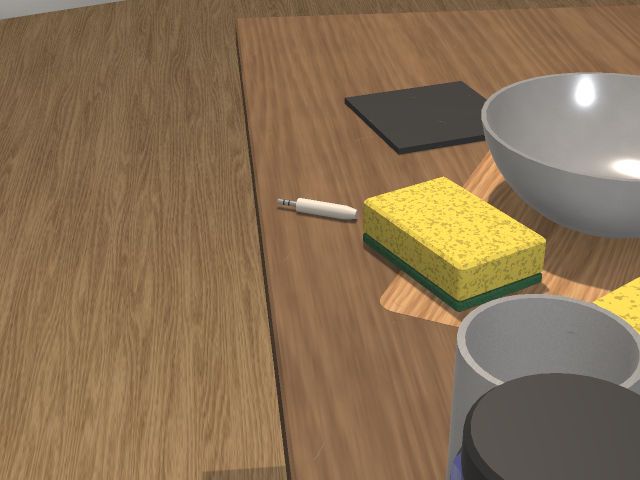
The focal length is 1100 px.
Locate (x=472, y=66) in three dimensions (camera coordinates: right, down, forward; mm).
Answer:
(128, -146, 920)

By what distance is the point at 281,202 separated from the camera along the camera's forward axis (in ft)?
2.273

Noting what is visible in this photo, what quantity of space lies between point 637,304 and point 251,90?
0.419 meters

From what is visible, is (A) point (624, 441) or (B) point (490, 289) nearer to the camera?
(A) point (624, 441)

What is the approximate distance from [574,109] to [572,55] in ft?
0.730

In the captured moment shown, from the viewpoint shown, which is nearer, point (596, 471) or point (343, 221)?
point (596, 471)

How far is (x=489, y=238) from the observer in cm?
60.3

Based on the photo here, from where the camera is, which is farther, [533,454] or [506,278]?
[506,278]

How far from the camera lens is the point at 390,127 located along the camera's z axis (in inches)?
31.33

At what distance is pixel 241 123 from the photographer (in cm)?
261.7

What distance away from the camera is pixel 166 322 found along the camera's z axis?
1871 millimetres

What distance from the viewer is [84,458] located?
1566mm

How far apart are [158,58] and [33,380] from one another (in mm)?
1469

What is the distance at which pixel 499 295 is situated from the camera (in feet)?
1.973

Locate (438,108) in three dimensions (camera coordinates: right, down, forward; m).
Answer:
(0.089, -0.099, 0.827)

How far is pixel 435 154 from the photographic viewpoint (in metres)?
0.767

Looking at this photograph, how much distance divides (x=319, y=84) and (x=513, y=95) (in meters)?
0.213
